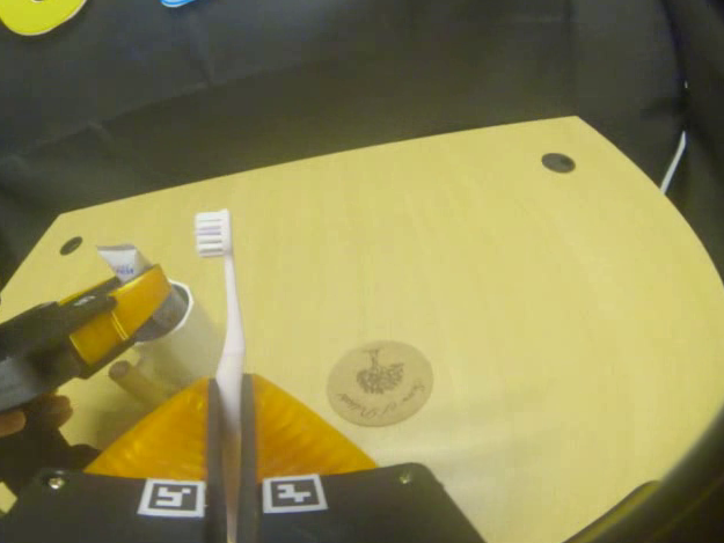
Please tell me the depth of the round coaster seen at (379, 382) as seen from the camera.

28.8 cm

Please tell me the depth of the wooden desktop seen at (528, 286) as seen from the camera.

34.2 cm

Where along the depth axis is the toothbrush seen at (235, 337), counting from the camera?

15.1 cm

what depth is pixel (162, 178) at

68.9 cm

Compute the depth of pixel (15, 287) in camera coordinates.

47.0 cm

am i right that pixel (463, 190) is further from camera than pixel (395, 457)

Yes

